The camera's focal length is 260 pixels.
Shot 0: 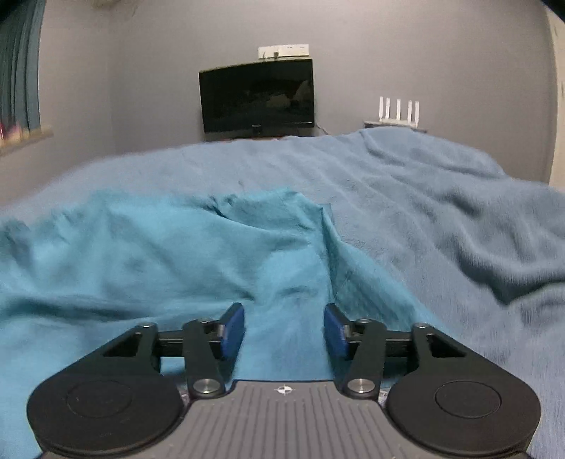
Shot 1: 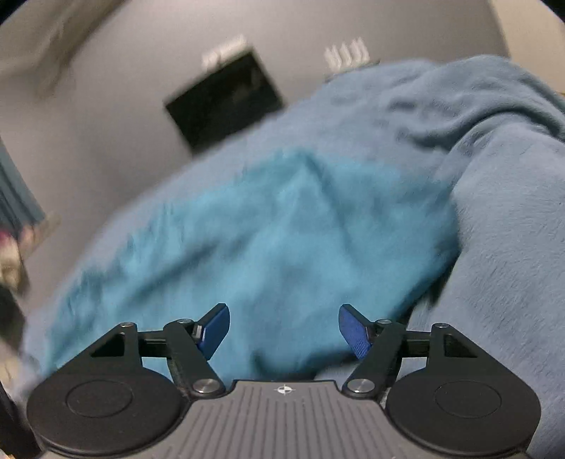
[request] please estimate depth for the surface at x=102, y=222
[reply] 2.16 metres.
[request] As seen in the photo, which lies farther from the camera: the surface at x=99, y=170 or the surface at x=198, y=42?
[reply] The surface at x=99, y=170.
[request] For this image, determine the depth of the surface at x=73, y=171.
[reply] 1.92 metres.
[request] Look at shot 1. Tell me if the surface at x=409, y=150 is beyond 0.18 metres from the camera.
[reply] Yep.
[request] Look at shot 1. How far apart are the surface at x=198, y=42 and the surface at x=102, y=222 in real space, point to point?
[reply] 1.93 metres.
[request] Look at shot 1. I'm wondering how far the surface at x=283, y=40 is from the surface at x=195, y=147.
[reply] 1.12 metres.
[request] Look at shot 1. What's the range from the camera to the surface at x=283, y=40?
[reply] 1.56 metres.
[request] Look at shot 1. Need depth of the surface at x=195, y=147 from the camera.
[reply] 1.94 metres.
